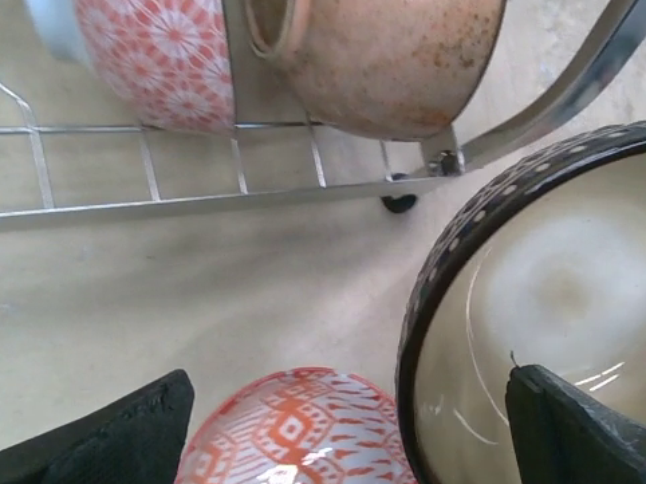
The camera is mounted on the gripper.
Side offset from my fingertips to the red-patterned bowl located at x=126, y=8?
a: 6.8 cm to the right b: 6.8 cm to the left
b
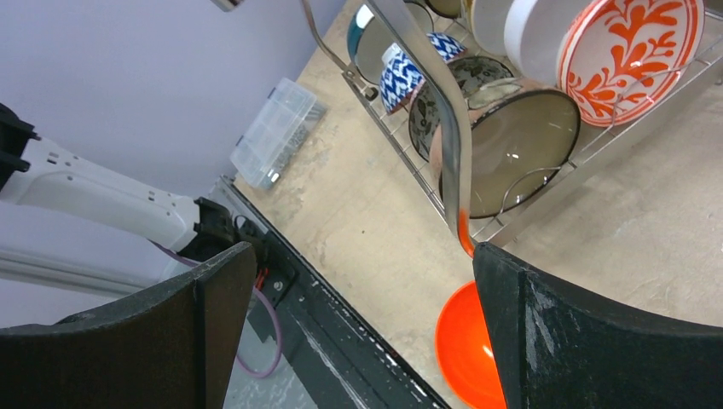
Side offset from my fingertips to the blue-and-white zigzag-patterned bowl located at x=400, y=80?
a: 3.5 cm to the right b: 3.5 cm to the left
a
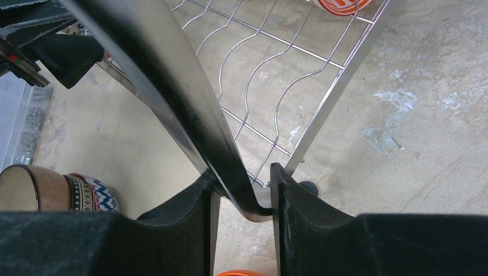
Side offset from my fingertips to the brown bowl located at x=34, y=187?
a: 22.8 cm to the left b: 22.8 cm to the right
a
